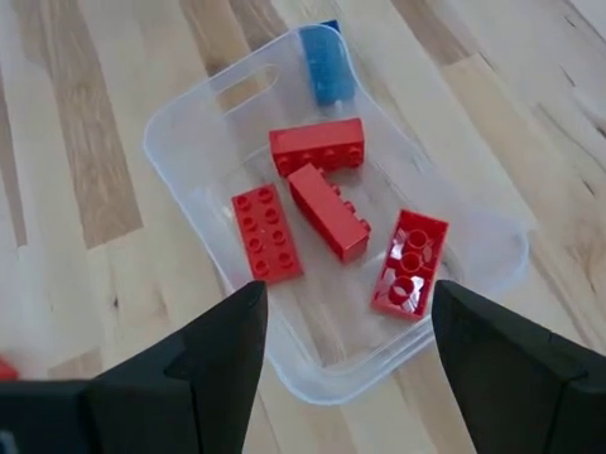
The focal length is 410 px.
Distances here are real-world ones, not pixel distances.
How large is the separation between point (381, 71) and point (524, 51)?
0.117 meters

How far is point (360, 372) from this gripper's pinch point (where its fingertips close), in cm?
16.8

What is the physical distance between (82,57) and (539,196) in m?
0.408

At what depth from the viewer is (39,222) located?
0.326 meters

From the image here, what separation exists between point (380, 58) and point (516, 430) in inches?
12.87

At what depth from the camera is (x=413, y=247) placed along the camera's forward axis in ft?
0.842

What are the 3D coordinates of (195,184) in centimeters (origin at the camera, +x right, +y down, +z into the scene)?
(-8.4, -3.3, 32.1)

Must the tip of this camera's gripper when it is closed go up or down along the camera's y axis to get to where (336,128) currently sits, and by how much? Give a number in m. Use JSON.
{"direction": "up", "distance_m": 0.087}

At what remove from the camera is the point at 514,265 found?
0.886ft

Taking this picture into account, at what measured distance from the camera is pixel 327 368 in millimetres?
262

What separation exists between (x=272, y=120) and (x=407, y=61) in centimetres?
12.3

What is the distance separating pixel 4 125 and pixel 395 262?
357 mm

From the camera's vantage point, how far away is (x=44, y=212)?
0.328m

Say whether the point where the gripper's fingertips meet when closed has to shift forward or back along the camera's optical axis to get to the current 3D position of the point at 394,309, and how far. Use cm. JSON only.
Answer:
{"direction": "forward", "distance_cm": 14.0}

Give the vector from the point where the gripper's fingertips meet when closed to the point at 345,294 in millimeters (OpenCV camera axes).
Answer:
(15, 27, 168)

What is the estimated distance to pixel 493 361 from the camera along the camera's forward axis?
0.076m

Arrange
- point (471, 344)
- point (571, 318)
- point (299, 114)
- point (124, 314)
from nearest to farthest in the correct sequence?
point (471, 344), point (571, 318), point (124, 314), point (299, 114)

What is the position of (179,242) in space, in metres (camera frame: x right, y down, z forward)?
(-0.091, 0.012, 0.305)

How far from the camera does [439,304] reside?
0.099 m

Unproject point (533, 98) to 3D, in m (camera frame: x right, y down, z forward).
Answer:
(0.180, -0.100, 0.312)

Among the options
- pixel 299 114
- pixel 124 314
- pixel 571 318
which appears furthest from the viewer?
pixel 299 114

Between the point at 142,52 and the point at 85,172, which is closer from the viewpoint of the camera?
the point at 85,172

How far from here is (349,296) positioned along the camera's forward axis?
276 millimetres

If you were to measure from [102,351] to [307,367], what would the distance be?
0.143 metres

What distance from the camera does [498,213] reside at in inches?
11.17

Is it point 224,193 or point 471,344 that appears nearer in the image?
point 471,344

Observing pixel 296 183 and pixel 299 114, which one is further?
pixel 299 114
